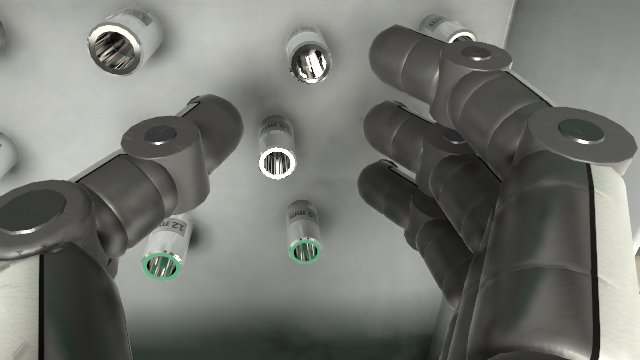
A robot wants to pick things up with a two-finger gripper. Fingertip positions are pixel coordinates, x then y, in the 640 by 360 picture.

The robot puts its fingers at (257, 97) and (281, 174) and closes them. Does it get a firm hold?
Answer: Yes

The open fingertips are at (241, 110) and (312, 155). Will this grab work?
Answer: Yes

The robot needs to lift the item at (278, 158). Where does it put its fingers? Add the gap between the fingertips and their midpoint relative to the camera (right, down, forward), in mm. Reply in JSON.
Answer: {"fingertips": [[236, 138], [316, 136]], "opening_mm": 40, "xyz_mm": [-22, -22, 219]}

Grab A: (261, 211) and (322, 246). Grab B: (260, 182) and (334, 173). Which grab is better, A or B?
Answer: A

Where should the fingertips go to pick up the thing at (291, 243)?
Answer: [[267, 224], [337, 216]]

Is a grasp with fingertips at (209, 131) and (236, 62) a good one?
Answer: No

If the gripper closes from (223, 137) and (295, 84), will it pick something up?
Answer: No

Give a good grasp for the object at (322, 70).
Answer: [[263, 60], [348, 34]]

